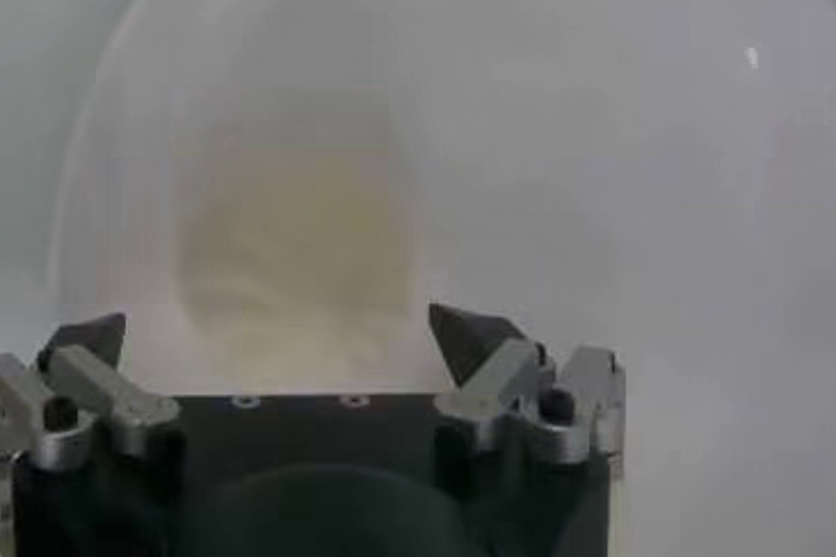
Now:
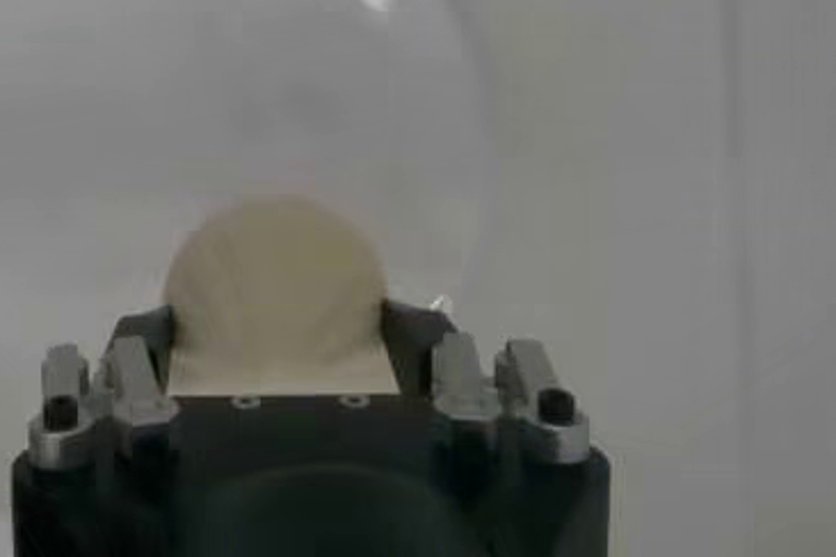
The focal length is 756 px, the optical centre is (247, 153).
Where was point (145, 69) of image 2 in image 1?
[494, 142]
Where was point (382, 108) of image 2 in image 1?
[763, 225]
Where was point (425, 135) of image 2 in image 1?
[812, 266]
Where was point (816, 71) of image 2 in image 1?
out of view
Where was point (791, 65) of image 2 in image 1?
out of view
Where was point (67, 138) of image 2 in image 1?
[395, 214]
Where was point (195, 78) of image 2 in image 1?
[549, 160]
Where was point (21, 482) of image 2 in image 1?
on the gripper
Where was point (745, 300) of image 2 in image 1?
out of view
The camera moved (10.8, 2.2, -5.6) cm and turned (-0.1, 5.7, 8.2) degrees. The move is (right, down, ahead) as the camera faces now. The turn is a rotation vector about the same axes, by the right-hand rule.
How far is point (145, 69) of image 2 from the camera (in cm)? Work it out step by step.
In image 1: (494, 142)
Lens distortion: small
Corrected for the turn = (494, 142) rotated by (0.1, -5.7, -8.2) degrees = (409, 112)
Shift in x = 409 − 145 = 264 px
Pixels from centre = 409 − 247 = 162 px
Depth = (focal length × move right − pixels from centre × move ahead) ÷ shift = (756 × 10.8 − 162 × (-5.6)) ÷ 264 = (8164.8 − (-907.2)) ÷ 264 = 9072 ÷ 264 = 34.4 cm
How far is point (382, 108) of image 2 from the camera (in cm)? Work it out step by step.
In image 1: (763, 225)
Lens distortion: small
Corrected for the turn = (763, 225) rotated by (0.1, -5.7, -8.2) degrees = (664, 155)
Shift in x = 664 − 382 = 282 px
Pixels from centre = 664 − 247 = 417 px
Depth = (focal length × move right − pixels from centre × move ahead) ÷ shift = (756 × 10.8 − 417 × (-5.6)) ÷ 282 = (8164.8 − (-2335.2)) ÷ 282 = 10500 ÷ 282 = 37.2 cm
